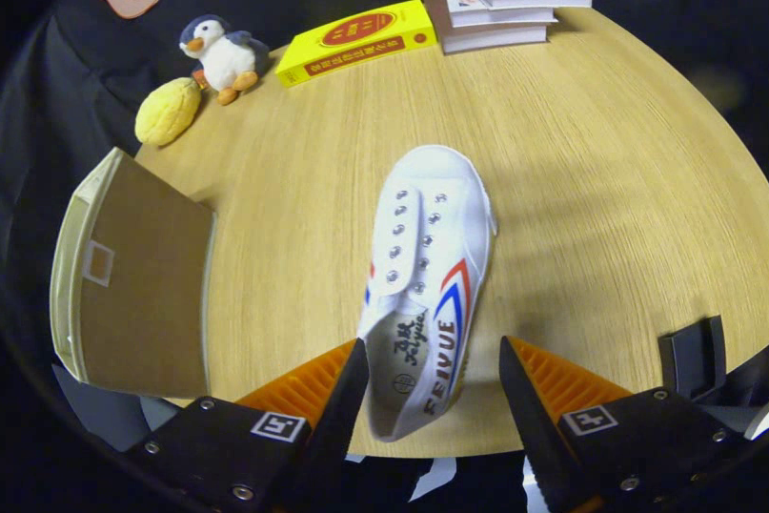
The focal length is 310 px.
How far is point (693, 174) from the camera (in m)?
0.22
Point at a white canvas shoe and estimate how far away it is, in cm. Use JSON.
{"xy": [436, 226], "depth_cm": 21.0}
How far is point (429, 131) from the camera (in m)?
0.32
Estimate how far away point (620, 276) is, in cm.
20.4
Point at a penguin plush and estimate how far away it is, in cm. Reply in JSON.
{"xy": [232, 56], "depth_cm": 43.0}
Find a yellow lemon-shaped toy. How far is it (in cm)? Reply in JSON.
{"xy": [177, 90], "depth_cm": 44.3}
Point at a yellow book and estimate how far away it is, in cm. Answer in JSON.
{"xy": [385, 30], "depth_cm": 40.3}
